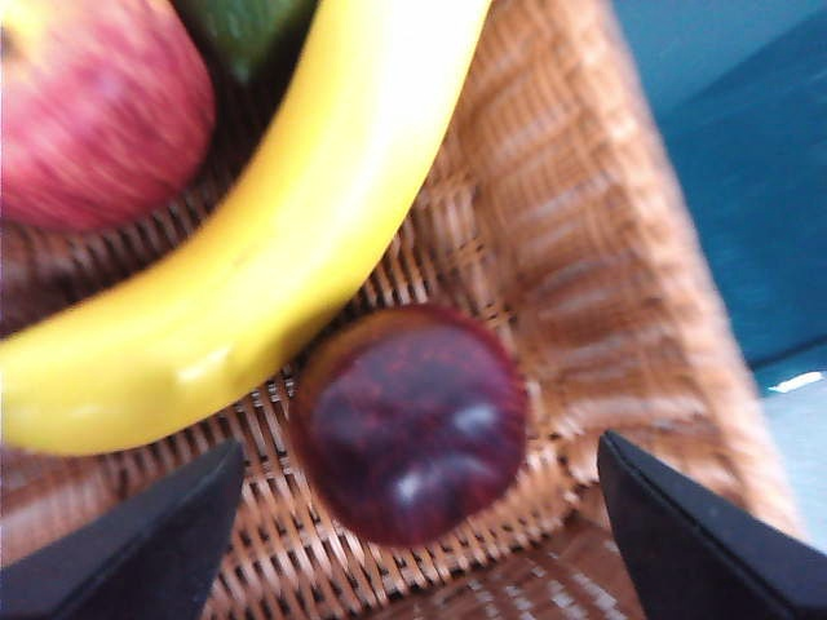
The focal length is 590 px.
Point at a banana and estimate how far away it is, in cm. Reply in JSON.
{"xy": [278, 247], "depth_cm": 14.5}
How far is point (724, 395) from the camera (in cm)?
14.2
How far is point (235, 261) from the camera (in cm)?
14.5
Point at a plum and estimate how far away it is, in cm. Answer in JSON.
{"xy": [414, 424], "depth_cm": 12.6}
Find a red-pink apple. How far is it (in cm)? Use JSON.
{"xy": [97, 116], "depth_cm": 12.5}
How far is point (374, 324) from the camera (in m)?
0.14
